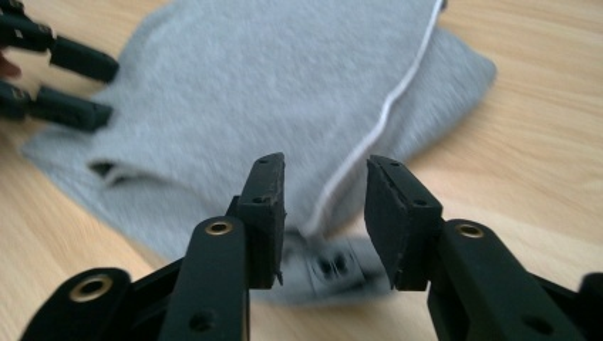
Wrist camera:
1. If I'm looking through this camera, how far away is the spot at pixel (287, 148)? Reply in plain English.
Maybe 17cm.
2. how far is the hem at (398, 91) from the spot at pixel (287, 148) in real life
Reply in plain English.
roughly 7cm
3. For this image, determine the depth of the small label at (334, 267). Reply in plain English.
I'd say 12cm.
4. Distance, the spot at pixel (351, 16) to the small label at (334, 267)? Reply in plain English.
About 18cm.
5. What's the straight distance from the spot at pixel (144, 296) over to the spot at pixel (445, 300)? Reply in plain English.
Roughly 6cm in a straight line.
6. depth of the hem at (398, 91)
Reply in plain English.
About 17cm from the camera.
